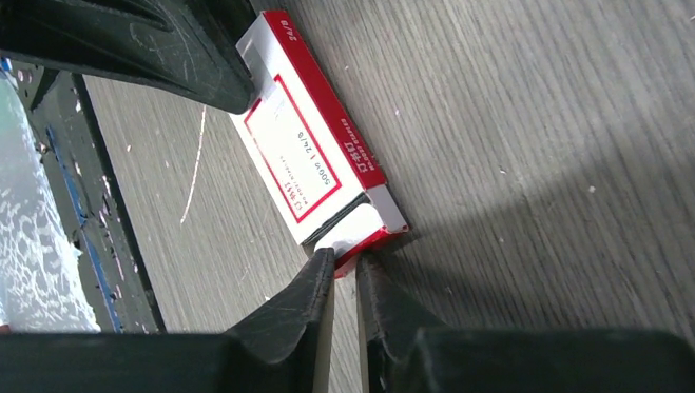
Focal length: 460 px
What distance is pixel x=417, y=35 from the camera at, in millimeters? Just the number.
124

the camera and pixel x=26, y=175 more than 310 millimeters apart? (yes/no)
yes

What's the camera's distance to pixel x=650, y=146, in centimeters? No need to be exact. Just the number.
9

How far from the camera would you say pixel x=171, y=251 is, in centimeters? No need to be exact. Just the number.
25

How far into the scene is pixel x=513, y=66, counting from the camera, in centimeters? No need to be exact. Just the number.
11

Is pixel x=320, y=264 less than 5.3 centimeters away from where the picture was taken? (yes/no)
no

